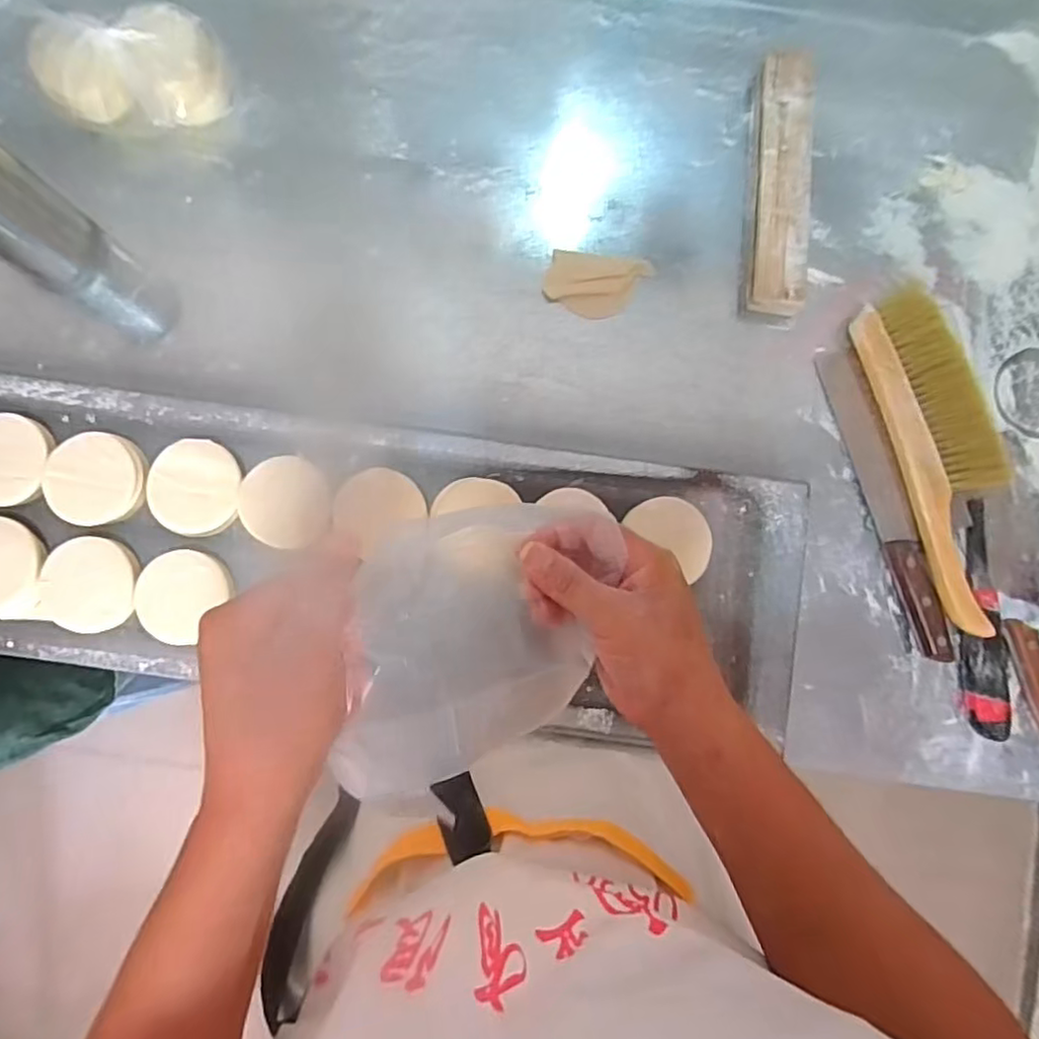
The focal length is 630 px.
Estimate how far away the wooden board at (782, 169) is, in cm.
64.1
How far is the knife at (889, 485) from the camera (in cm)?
62.1
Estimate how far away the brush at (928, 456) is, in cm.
61.4
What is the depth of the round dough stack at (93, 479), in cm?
59.3
